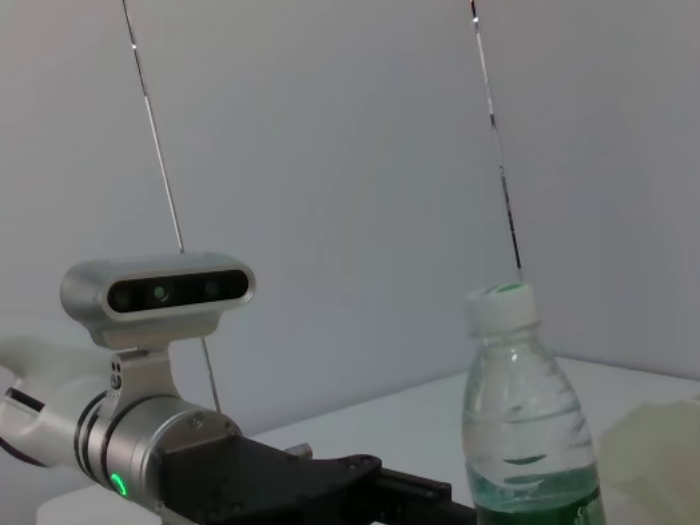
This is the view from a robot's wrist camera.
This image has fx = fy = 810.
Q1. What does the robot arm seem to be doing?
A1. Reaching to grasp a bottle

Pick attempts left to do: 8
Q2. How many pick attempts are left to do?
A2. There are 8 pick attempts left to do.

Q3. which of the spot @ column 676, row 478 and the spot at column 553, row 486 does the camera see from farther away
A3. The spot @ column 676, row 478.

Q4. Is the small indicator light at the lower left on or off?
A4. On, glowing green

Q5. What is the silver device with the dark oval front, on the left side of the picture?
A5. A camera

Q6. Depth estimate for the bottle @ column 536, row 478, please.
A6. About 357 mm.

